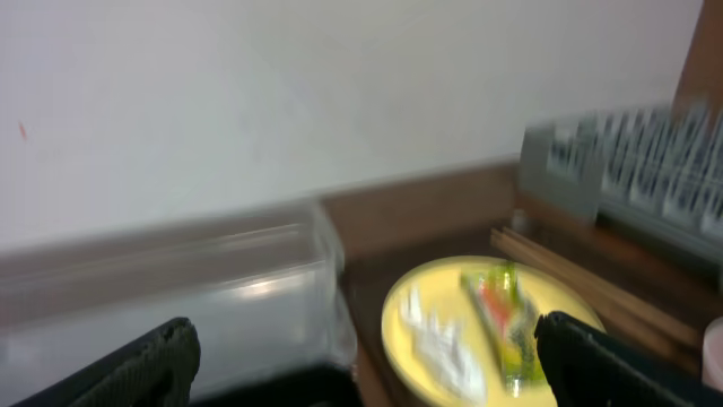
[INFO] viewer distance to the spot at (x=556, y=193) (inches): 21.7
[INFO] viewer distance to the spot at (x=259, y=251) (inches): 18.1
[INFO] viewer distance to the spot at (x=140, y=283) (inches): 14.0
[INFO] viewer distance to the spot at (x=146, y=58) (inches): 19.2
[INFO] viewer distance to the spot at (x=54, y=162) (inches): 19.4
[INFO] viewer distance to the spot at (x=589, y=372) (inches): 2.7
